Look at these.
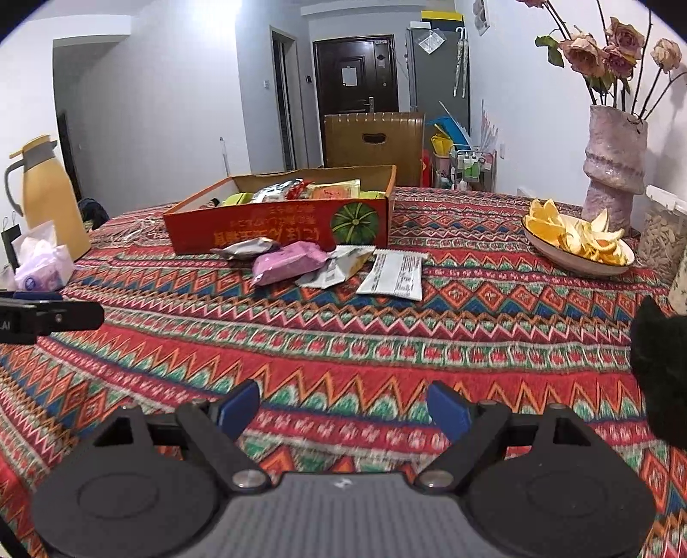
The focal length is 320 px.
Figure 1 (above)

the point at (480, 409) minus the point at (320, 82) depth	-3671 mm.
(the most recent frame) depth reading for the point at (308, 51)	3416 mm.
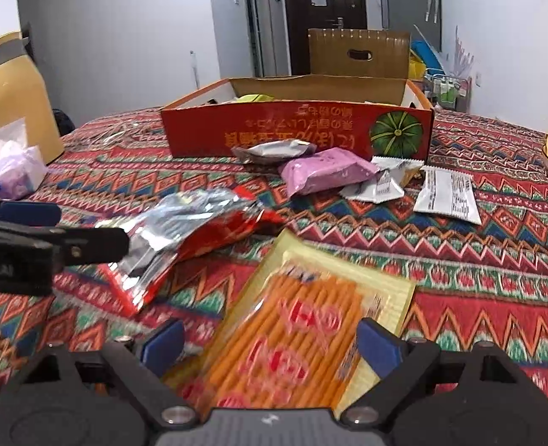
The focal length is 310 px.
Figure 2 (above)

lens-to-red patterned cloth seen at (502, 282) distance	172 mm.
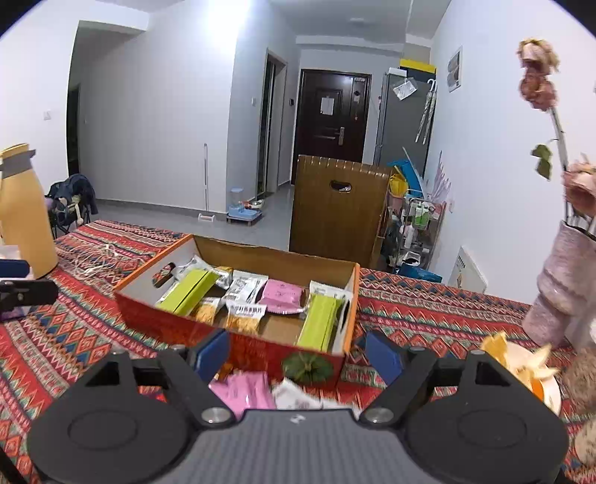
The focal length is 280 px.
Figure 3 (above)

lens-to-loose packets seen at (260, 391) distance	272 mm.
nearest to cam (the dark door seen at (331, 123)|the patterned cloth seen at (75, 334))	The patterned cloth.
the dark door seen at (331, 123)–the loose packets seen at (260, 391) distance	4585 mm.
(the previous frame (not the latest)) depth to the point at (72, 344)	161 mm.
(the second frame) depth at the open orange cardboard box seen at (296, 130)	333 mm.
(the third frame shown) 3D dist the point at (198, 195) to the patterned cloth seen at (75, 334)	2741 mm.
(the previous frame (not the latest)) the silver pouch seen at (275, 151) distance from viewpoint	301 mm.
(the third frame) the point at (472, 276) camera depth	1044 mm.
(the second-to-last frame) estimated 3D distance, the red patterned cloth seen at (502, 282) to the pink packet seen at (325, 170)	169 mm.
